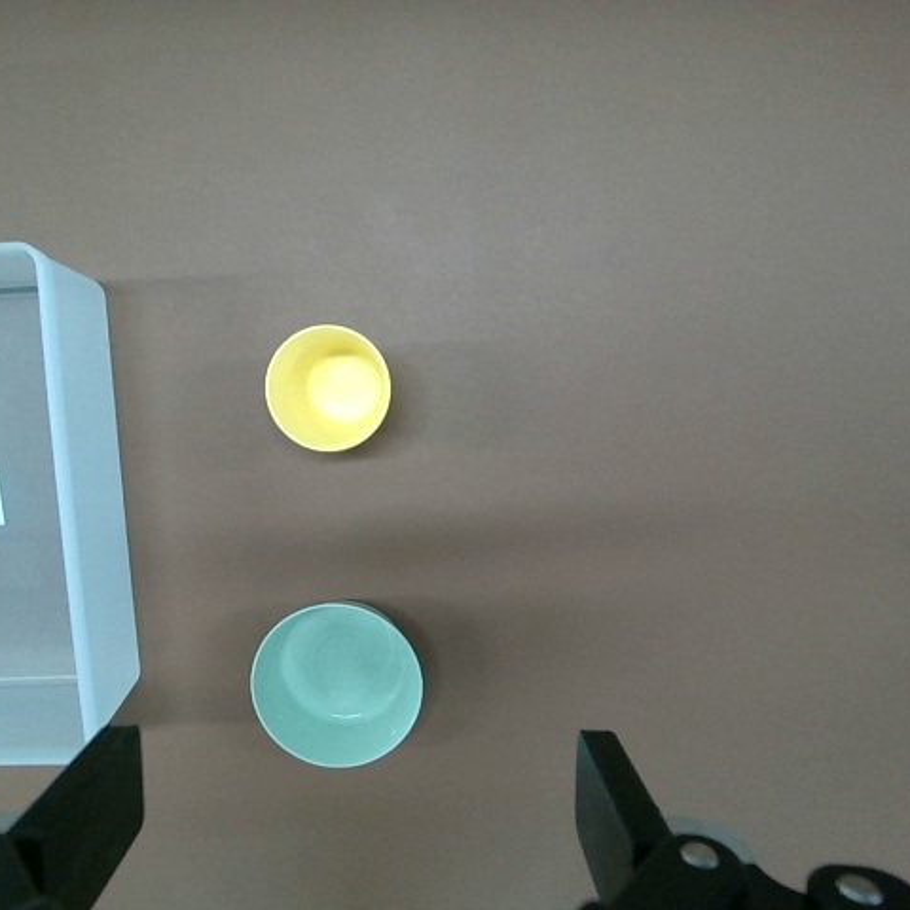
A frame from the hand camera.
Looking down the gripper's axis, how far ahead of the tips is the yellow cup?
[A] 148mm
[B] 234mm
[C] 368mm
[C] 368mm
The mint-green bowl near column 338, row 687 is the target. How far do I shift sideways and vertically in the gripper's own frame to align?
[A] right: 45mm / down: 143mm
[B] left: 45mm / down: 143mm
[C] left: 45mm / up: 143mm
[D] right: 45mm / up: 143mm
[B] left: 45mm / down: 143mm
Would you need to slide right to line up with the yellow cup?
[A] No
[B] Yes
[A] No
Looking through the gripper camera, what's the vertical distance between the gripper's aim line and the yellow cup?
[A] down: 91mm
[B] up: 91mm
[B] up: 91mm
